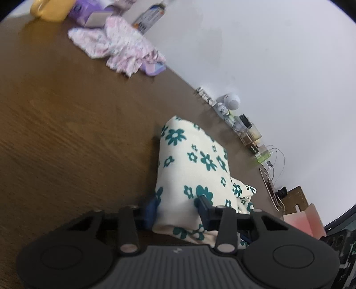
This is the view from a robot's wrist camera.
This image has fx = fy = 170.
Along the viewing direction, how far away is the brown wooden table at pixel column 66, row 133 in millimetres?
139

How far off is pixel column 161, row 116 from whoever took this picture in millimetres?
309

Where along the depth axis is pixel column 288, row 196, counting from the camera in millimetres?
1247

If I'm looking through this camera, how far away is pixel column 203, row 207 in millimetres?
125

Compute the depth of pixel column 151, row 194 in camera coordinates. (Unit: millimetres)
183

